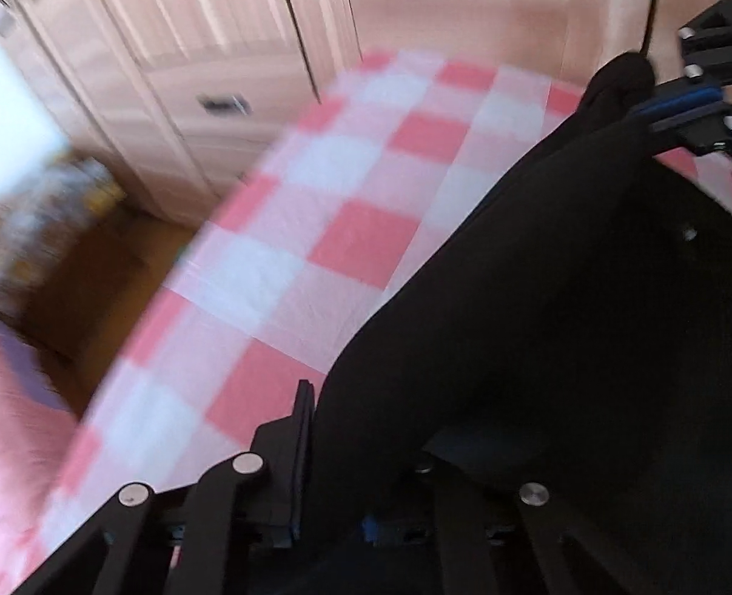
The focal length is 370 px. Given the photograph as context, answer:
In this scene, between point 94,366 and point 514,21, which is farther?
point 94,366

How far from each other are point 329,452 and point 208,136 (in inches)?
28.84

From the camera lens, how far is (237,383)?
192 millimetres

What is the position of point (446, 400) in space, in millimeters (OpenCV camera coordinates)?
(21, 26, 91)

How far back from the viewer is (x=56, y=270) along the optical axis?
827mm

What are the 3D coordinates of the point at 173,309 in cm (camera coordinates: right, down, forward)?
(-12.5, 0.7, 22.0)

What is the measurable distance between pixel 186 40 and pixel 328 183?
1.477 feet

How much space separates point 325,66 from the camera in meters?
0.414

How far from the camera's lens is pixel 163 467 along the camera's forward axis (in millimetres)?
170

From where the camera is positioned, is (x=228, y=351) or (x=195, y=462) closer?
(x=195, y=462)

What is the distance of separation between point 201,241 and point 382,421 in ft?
0.686

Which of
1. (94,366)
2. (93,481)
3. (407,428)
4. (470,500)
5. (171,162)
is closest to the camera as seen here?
(470,500)

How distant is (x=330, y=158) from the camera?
10.54 inches

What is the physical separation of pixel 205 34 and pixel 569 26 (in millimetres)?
483

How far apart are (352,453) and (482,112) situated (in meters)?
0.291

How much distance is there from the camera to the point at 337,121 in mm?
290

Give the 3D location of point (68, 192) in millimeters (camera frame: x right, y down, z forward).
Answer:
(-842, -306, 783)

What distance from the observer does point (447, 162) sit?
0.251 meters

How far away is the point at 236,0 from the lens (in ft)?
1.149

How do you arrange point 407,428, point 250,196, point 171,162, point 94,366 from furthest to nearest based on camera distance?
point 94,366 > point 171,162 > point 250,196 > point 407,428

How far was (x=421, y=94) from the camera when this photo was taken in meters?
0.298

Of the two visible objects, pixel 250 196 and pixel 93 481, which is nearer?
pixel 93 481
